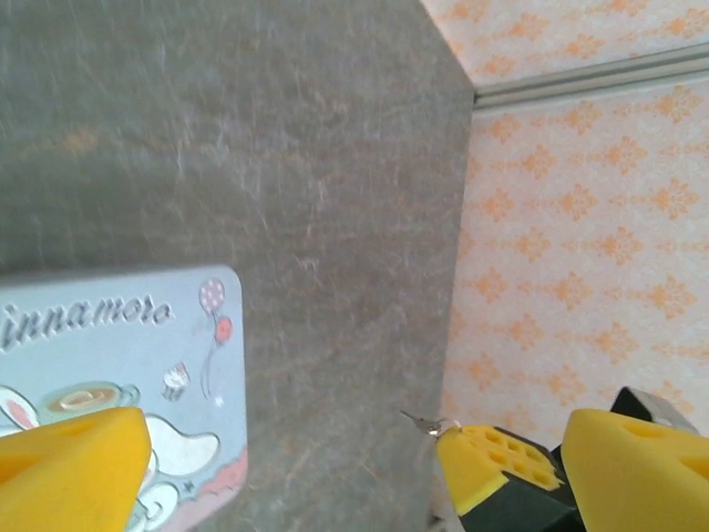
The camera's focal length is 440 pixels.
- Which one is farther, camera-wise: the patterned side wall located at (575, 201) or the spot at (421, 24)?
- the patterned side wall located at (575, 201)
- Which one is farther, camera-wise: the spot at (73, 172) or the spot at (351, 498)?
- the spot at (351, 498)
- Which one is farther, camera-wise: the spot at (370, 102) or the spot at (122, 403)?
- the spot at (370, 102)
- Which one is farther, camera-wise: the spot at (222, 137) or the spot at (423, 81)?
- the spot at (423, 81)
- How long would a straight line from the patterned side wall located at (575, 201) to the spot at (370, 102) be?
- roughly 41.1 centimeters
- Between the spot at (222, 137) and the spot at (351, 498), how far is it?
- roughly 39.0 centimeters
- Taking depth into account, what's the distance between the spot at (73, 172) and the spot at (423, 81)?
- roughly 46.0 centimeters
